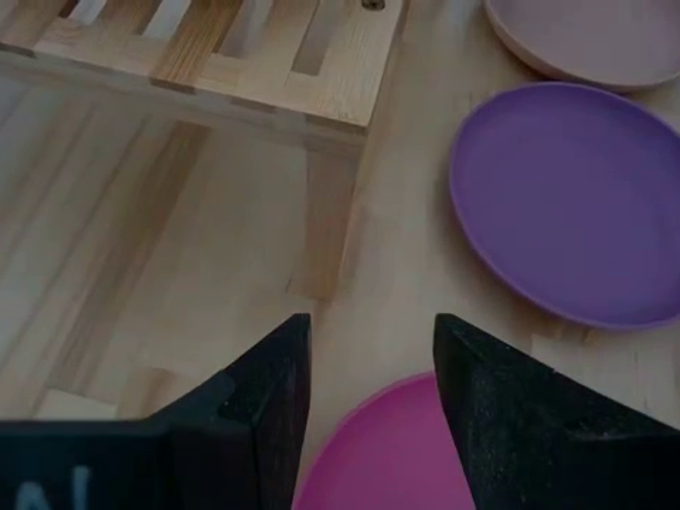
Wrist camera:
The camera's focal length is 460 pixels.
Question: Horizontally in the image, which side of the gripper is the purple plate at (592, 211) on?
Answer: right

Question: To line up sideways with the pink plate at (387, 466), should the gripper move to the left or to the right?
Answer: right

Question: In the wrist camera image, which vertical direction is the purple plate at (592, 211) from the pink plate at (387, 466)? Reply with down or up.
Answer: up

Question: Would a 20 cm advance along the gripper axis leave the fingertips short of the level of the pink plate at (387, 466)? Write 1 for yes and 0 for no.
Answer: 0

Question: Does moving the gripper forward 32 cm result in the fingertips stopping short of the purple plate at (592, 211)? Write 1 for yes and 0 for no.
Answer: 0

